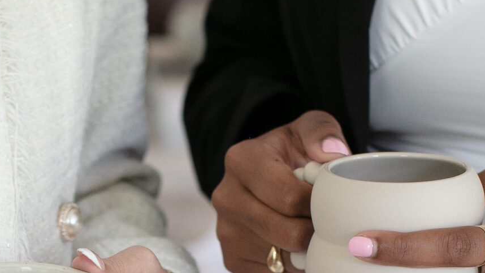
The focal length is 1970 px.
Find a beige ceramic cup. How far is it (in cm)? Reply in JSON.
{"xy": [384, 212], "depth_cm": 96.6}
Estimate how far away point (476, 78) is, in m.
1.114
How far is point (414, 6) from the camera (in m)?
1.125
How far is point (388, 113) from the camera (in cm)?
118.2
